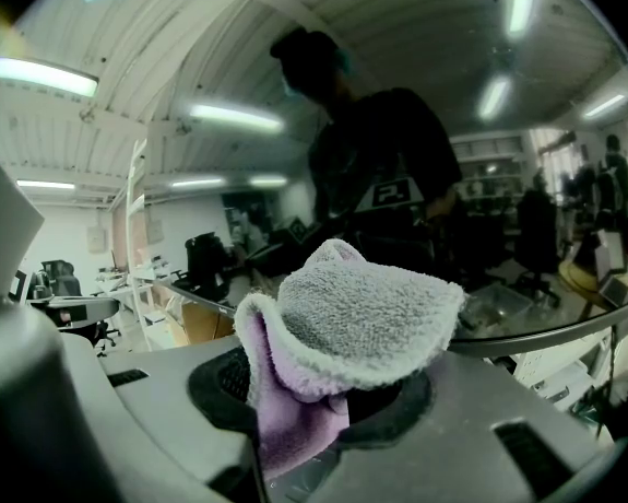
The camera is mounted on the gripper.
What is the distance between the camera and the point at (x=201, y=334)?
About 69 cm
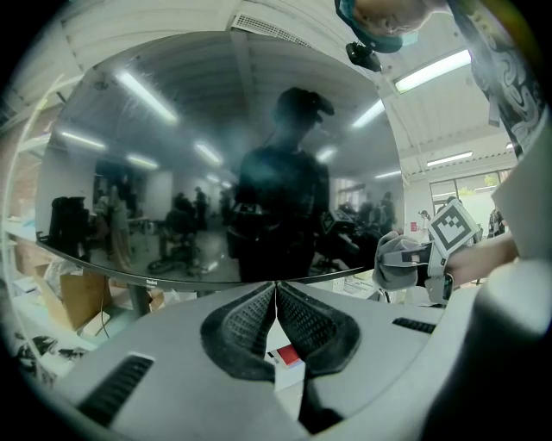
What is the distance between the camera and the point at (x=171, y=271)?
About 16 cm
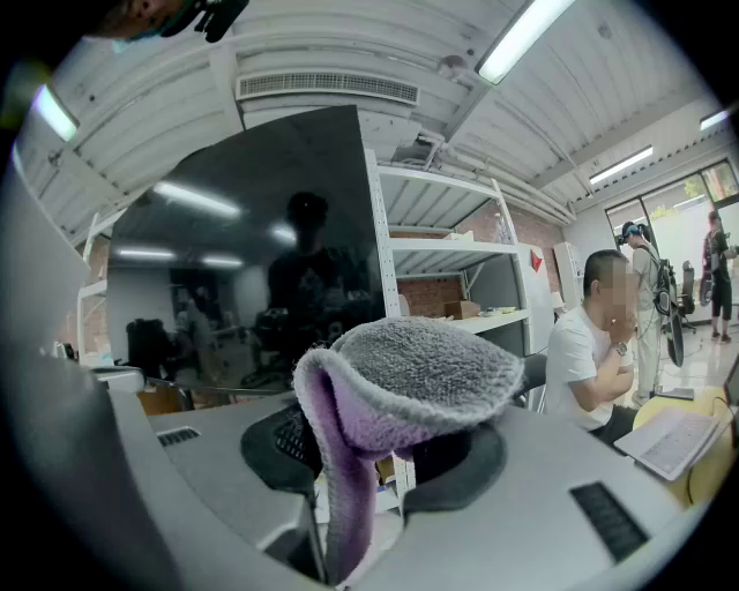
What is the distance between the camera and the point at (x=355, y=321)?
About 31 cm
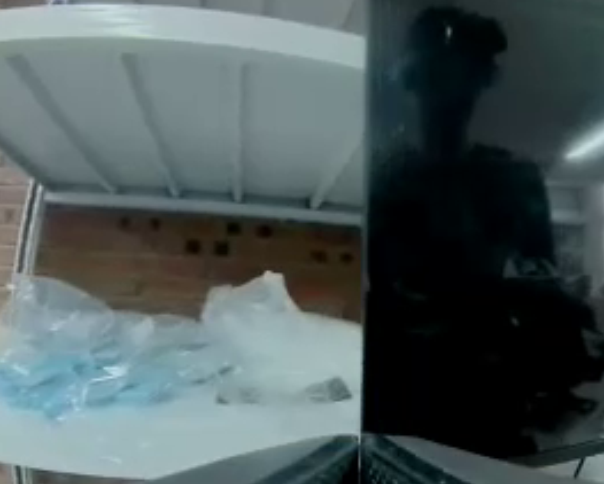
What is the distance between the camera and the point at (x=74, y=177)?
About 82 cm
